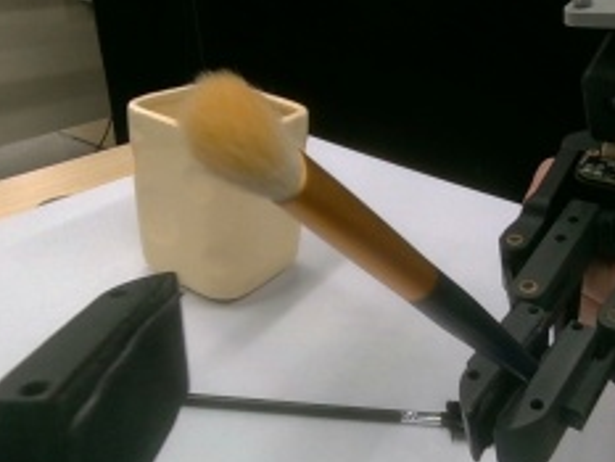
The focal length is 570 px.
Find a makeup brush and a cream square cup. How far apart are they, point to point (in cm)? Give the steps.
Makeup brush: pixel (241, 143), depth ≈ 5.3 cm
Cream square cup: pixel (220, 236), depth ≈ 32.2 cm
Offset in the image plane ≈ 6.7 cm
Depth offset = 32.2 - 5.3 = 26.9 cm
Total distance = √(offset in the image plane² + depth offset²) = √(6.7² + 26.9²) = 27.7 cm
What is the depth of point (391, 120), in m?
1.13
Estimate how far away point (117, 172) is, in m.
0.53
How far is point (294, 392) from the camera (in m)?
0.30
